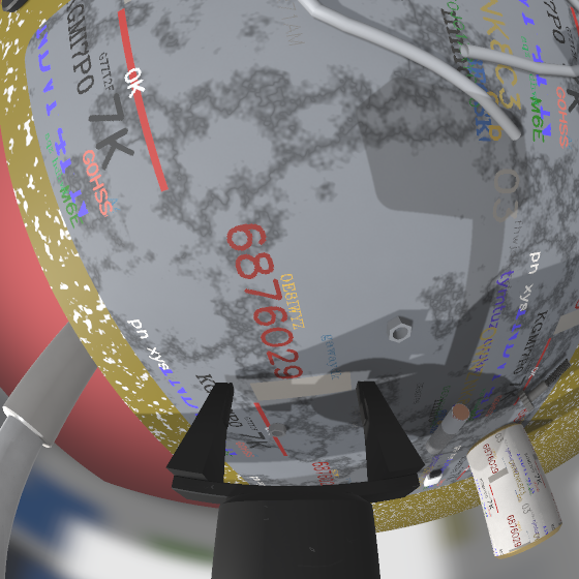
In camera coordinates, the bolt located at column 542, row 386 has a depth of 5 in.
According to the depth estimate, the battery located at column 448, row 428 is 6 in from the camera.
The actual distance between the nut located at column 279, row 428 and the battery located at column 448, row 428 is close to 4 in.
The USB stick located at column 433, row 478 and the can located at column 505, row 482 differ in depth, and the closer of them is the can.
